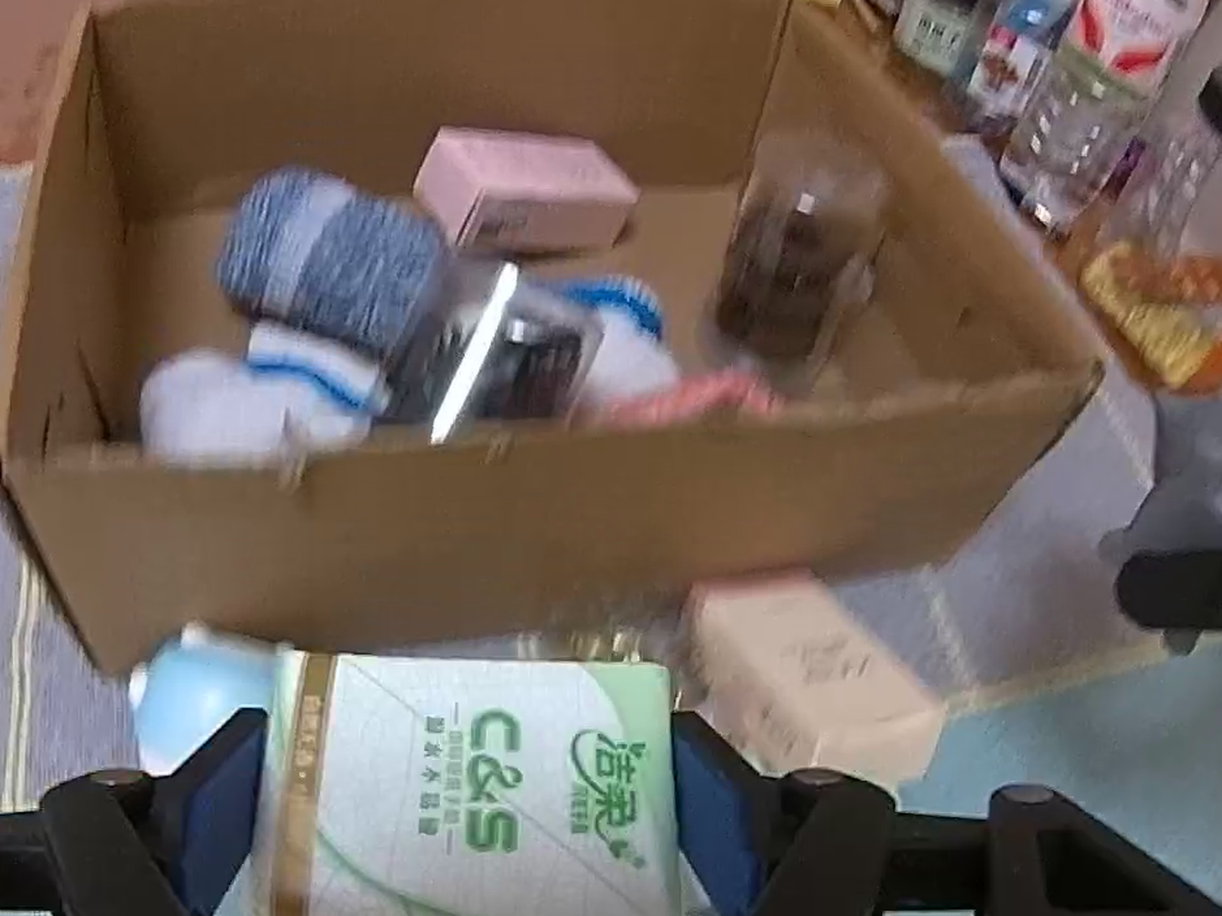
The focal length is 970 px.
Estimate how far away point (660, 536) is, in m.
0.244
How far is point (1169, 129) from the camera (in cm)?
35.7
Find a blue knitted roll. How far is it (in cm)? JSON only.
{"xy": [319, 256], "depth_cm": 32.6}
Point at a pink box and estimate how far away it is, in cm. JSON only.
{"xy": [506, 191], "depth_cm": 34.4}
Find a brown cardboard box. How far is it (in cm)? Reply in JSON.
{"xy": [181, 98], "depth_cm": 33.7}
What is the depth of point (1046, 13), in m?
0.439
